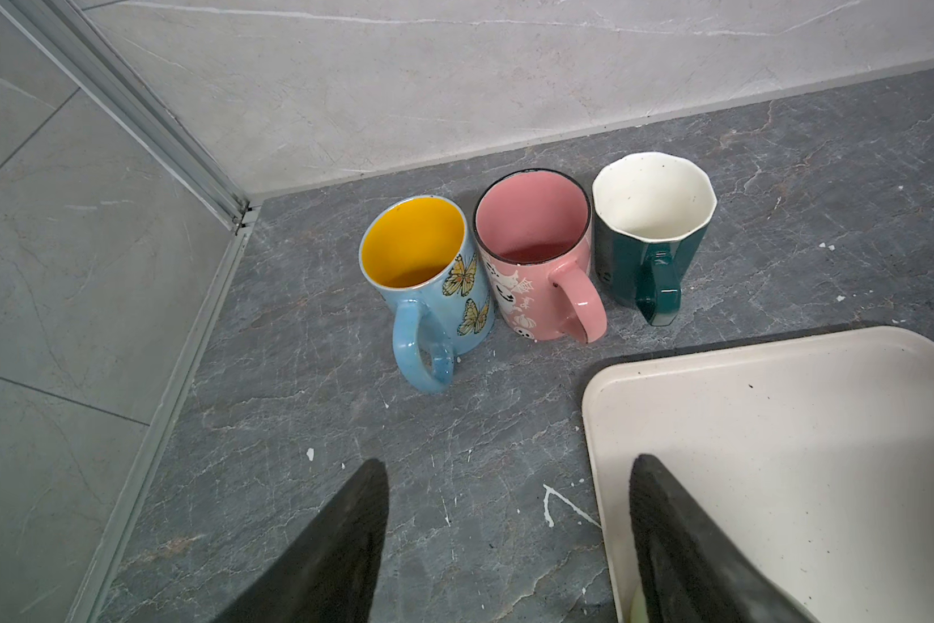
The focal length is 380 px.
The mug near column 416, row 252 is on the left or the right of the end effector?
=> left
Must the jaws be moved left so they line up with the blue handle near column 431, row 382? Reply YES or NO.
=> YES
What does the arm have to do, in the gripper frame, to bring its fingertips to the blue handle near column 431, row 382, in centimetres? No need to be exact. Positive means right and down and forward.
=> (-5, 11, 15)
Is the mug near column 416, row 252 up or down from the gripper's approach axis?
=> down
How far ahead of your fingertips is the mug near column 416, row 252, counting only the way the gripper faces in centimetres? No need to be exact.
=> 24
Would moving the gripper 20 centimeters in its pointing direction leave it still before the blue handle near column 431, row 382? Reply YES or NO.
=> NO
